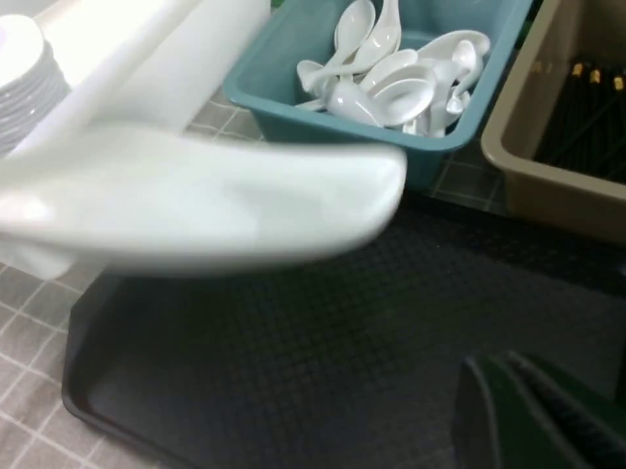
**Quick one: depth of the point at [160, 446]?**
0.418 meters

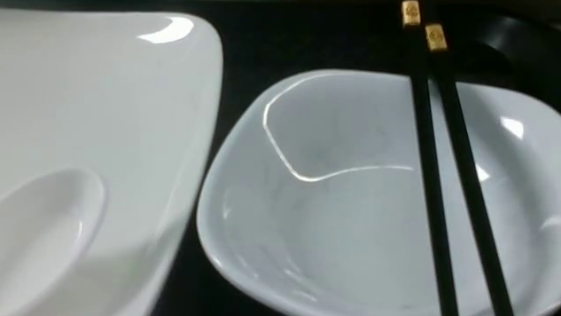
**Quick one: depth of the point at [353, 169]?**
0.313 meters

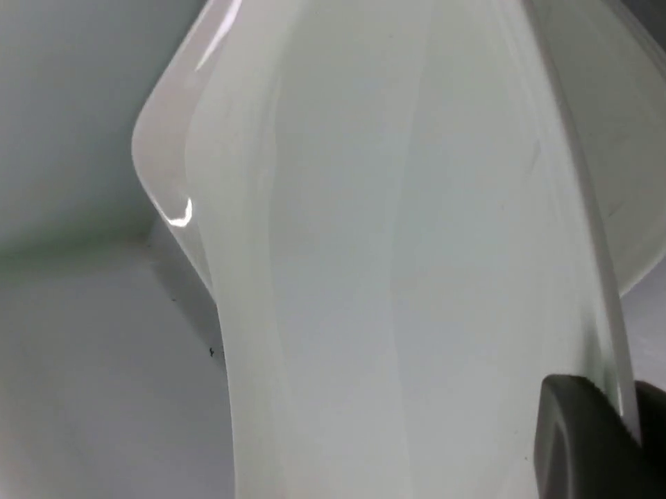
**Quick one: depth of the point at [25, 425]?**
0.332 meters

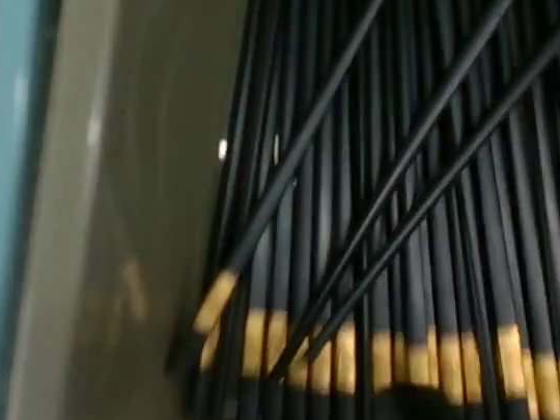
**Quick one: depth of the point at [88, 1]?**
0.229 meters

